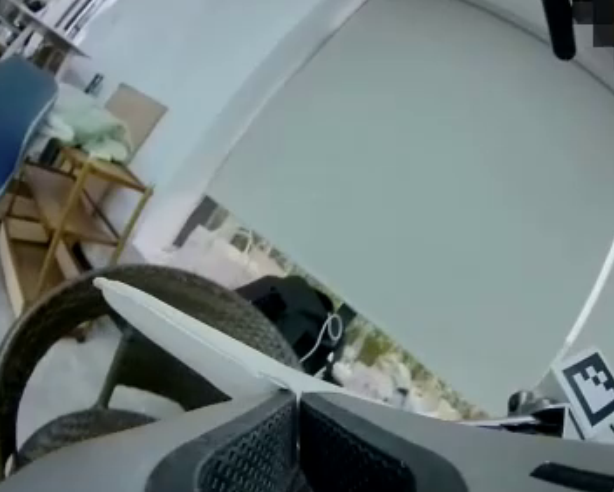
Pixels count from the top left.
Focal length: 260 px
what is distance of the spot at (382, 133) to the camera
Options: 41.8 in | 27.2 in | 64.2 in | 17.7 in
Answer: 41.8 in
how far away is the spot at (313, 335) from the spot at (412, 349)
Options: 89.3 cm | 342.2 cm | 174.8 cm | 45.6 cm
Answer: 45.6 cm
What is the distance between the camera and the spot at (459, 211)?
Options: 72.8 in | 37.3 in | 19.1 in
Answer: 37.3 in
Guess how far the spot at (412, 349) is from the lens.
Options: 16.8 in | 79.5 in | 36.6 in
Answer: 36.6 in
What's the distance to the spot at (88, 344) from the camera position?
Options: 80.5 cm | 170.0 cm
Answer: 80.5 cm
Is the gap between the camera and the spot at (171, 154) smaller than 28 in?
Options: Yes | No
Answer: No
